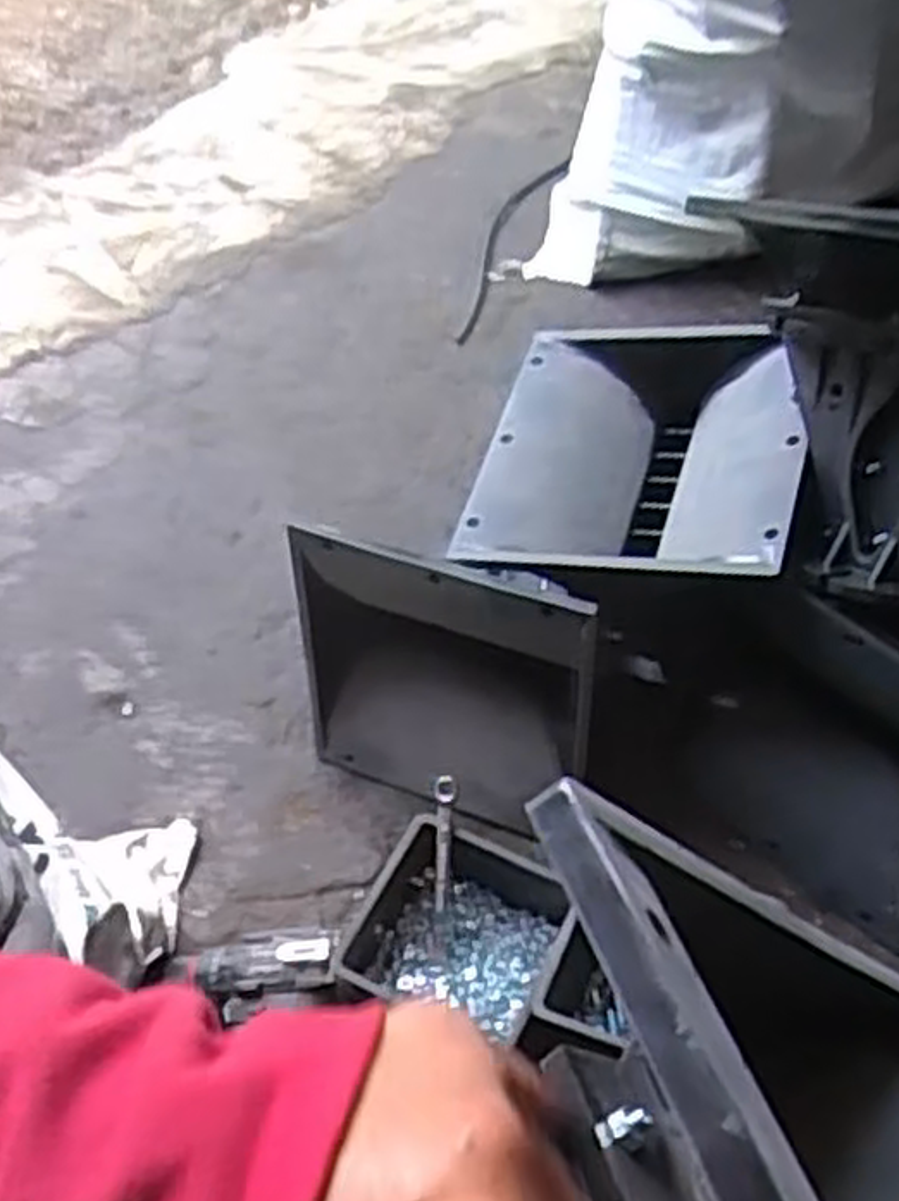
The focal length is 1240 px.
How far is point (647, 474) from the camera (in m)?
0.863
